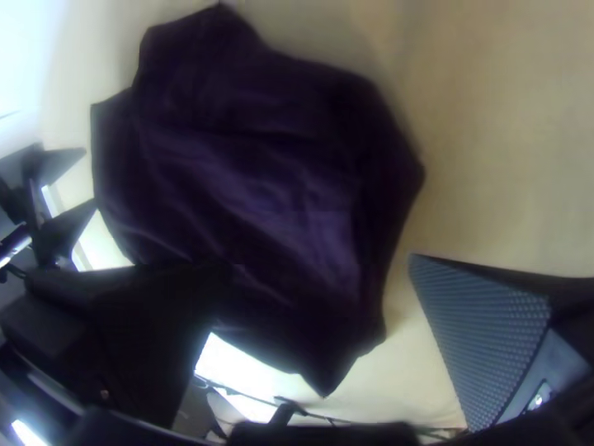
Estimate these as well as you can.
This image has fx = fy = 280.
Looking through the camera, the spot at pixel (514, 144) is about 11 centimetres away.
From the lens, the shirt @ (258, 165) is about 13 centimetres away.
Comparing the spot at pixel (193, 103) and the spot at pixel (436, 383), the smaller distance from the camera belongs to the spot at pixel (193, 103).
